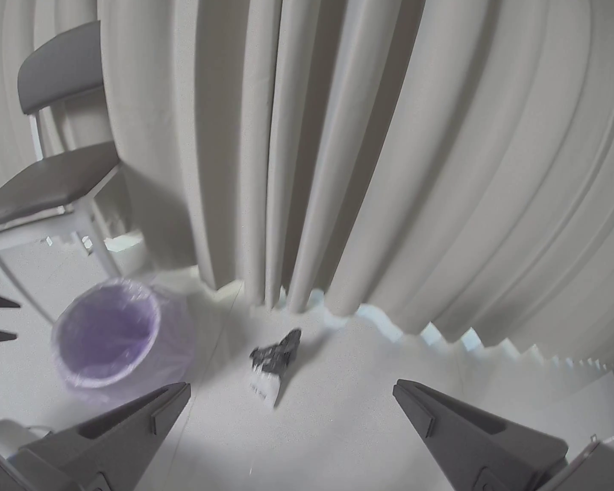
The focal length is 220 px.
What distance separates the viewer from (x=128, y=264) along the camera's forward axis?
68.8 cm

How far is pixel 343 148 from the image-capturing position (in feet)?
1.18

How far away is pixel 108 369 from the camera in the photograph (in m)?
0.28

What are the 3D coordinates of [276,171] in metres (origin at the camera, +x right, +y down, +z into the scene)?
(-0.052, -0.130, 0.381)

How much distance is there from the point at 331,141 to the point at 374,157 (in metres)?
0.12

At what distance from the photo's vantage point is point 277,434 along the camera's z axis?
395mm

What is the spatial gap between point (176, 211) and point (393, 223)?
0.56m

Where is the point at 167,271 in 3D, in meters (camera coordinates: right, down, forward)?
(-0.498, 0.081, 0.699)

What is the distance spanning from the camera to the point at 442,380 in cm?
55.5

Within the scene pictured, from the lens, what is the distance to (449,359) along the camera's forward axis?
621mm

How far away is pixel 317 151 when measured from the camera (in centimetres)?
40.8

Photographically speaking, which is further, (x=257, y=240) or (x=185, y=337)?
(x=257, y=240)

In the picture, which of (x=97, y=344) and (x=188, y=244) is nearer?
(x=97, y=344)

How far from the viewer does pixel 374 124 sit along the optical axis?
15.31 inches

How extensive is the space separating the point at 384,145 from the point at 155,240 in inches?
25.79

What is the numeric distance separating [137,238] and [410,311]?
1.09 m

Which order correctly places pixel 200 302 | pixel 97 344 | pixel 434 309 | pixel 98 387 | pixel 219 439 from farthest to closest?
1. pixel 200 302
2. pixel 434 309
3. pixel 219 439
4. pixel 97 344
5. pixel 98 387

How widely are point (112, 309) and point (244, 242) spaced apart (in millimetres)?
334

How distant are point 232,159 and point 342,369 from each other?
0.60 meters

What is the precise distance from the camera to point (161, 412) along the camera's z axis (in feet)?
0.17

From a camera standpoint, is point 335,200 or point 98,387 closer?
point 98,387

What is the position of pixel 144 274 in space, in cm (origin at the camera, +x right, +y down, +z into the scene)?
(-58.2, 8.9, 67.2)

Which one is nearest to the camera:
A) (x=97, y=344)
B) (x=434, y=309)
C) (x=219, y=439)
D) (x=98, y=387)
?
(x=98, y=387)
